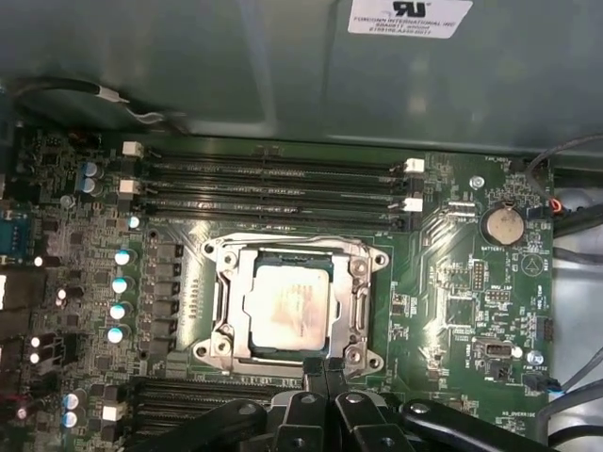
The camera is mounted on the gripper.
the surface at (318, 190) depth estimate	21 centimeters
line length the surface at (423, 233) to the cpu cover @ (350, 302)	6 centimeters
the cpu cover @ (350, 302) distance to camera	20 centimeters
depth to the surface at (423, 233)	21 centimeters
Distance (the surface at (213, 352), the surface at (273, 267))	6 centimeters
